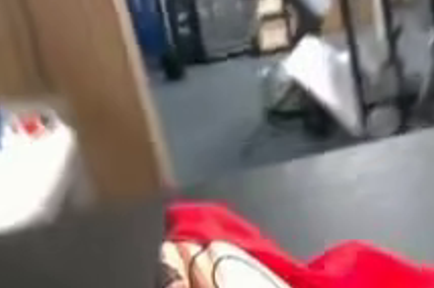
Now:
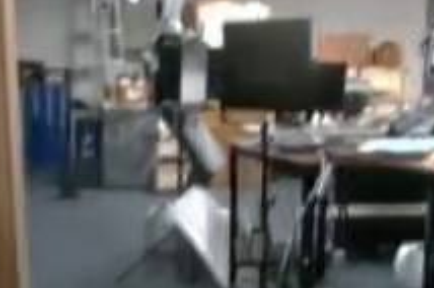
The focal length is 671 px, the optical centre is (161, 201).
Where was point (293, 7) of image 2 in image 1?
out of view
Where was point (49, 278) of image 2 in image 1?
[182, 157]
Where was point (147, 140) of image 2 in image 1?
[244, 1]
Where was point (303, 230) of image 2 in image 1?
out of view
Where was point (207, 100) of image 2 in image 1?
out of view
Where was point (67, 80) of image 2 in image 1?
out of view
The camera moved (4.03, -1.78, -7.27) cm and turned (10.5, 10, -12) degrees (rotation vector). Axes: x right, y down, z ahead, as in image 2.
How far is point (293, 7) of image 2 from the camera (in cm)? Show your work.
Same point in image 1: out of view, so can't triangulate
Estimated depth ≈ 684.7 cm
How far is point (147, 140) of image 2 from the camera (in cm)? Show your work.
Same point in image 1: (244, 1)
Lens distortion: small
Without the rotation = (244, 1) rotated by (-10.5, -10, 12) degrees = (152, 139)
Parallax in x = 152 − 147 = 5 px, too small to triangulate
Estimated depth ≈ 595.0 cm
